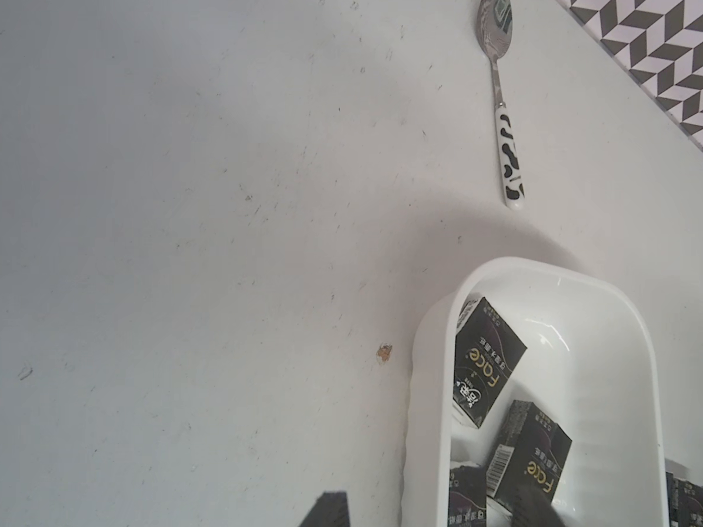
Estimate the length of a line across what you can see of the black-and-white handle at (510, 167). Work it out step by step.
Actual size ~ 9.1 cm
Edge pixels: (501, 103), (516, 209)
Apparent size = sqrt((516 - 501)**2 + (209 - 103)**2) = 107 px
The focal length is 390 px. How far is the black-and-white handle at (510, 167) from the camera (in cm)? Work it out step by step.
Depth = focal length * actual size / apparent size = 390 * 9.1 / 107 = 33.2 cm
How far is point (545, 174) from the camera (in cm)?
36.3
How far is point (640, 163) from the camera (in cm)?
43.3
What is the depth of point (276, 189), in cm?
24.3
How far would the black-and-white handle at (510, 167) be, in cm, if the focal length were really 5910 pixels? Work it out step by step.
Depth = focal length * actual size / apparent size = 5910 * 9.1 / 107 = 502.6 cm
